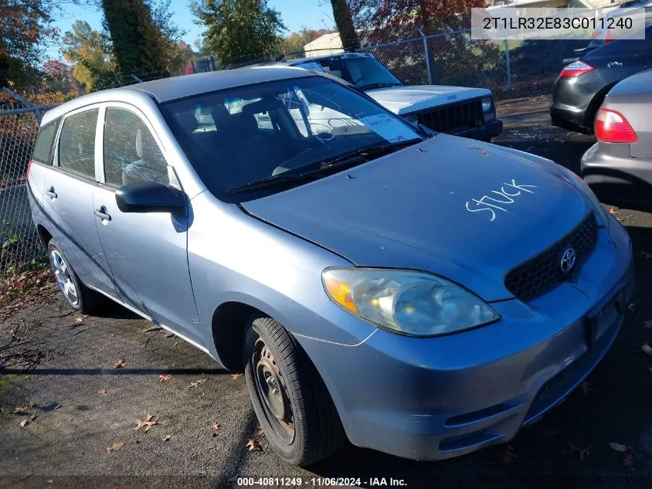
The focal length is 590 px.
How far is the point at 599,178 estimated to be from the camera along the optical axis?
4458 mm

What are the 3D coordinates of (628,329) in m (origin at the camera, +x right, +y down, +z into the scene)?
(1.84, 0.52, 3.57)

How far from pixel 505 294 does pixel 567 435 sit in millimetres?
958

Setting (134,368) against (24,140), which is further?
(24,140)

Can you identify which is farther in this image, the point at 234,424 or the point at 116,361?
the point at 116,361

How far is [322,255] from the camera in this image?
248 cm

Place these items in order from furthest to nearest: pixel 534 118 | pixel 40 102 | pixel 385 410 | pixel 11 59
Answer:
pixel 11 59 > pixel 40 102 > pixel 534 118 > pixel 385 410

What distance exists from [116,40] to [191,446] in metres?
20.1

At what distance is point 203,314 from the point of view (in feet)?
10.2

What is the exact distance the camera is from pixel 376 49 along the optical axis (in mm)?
15939

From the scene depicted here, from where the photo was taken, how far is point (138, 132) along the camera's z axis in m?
3.57

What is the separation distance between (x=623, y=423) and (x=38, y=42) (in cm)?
2119

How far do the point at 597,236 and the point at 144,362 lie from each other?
318 centimetres

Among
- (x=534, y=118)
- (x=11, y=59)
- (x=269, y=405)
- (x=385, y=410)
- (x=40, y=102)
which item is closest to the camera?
(x=385, y=410)

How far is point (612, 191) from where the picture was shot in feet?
14.3

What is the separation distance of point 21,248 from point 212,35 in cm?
1754

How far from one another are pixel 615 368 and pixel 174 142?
2.75m

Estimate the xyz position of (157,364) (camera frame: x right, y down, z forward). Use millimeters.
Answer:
(-1236, 877, 4288)

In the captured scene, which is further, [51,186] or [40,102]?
[40,102]

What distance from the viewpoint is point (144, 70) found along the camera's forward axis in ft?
68.3

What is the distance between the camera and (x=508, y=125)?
10.6 meters

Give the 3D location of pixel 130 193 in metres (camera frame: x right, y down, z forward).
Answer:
(-1.00, -0.26, 2.99)

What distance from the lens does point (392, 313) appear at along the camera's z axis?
229cm
